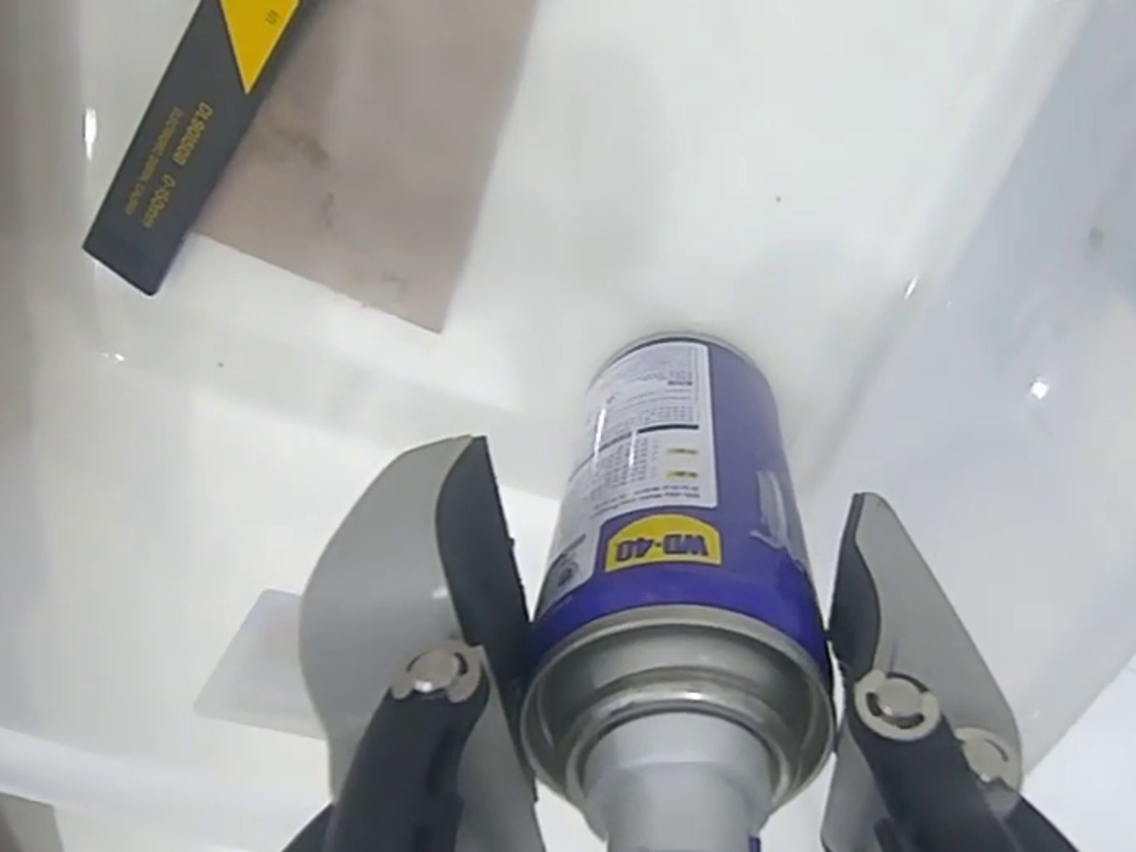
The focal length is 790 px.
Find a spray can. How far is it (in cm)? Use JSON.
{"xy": [675, 716], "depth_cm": 10.0}
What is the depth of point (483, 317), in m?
0.171
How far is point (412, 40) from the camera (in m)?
0.143
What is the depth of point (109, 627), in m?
0.225
